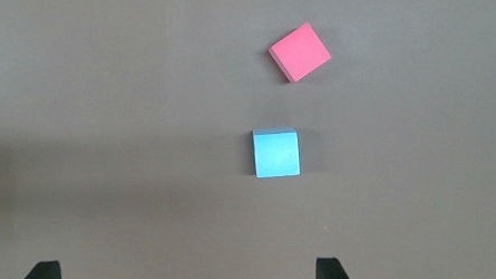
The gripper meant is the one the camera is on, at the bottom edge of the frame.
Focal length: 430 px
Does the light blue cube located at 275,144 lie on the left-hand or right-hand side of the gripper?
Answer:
right
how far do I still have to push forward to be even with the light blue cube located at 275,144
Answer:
42.9 cm
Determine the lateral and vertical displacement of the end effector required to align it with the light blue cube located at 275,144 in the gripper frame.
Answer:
right: 9.5 cm, down: 3.8 cm
